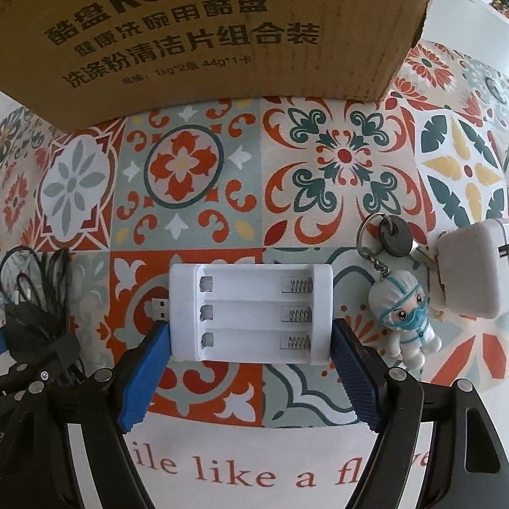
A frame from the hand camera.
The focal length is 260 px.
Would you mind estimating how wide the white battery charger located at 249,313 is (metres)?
0.046
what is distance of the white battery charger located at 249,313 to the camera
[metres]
0.114
